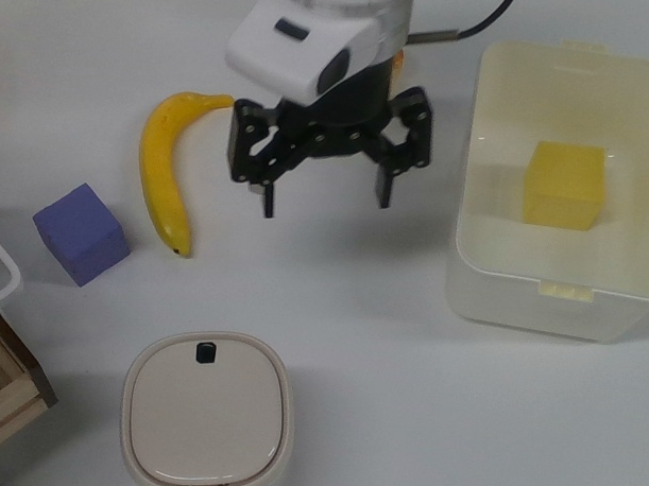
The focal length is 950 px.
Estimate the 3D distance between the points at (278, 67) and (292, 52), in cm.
1.2
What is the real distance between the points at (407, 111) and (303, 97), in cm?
14.8
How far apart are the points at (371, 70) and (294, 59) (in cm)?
7.5
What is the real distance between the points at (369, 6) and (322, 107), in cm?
8.7
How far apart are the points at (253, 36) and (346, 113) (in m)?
0.095
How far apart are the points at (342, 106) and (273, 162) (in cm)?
8.6
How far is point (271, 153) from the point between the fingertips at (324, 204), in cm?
6.8
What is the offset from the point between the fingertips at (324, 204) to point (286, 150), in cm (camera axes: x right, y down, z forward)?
-2.9, -3.5, -5.4
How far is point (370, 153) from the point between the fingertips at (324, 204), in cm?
7.4
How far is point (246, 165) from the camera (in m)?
0.683
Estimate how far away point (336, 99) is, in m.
0.618
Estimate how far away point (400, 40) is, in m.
0.597
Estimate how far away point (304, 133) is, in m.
0.669
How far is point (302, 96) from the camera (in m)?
0.553
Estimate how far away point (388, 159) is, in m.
0.705
